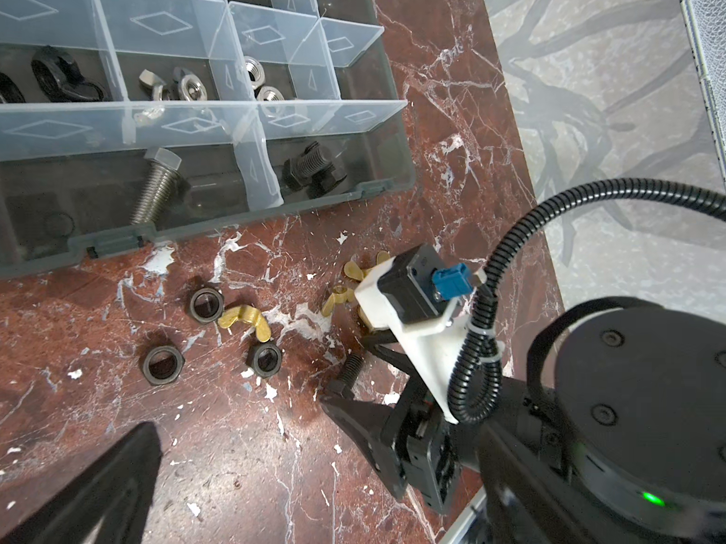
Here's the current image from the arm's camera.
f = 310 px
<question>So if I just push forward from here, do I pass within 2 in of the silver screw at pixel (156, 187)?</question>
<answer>No</answer>
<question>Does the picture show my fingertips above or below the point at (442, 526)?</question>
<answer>Above</answer>
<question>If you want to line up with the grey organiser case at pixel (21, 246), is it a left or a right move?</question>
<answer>left</answer>
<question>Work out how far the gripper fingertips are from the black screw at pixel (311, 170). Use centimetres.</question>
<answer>20.7</answer>
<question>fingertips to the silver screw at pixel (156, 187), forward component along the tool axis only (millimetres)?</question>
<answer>143</answer>
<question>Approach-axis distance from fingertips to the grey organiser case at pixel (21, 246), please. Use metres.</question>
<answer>0.104</answer>
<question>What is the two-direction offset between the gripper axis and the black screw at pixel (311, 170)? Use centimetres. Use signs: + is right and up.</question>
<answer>(-0.5, 3.5)</answer>
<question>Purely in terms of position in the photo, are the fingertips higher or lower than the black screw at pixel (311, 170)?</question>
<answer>Lower</answer>
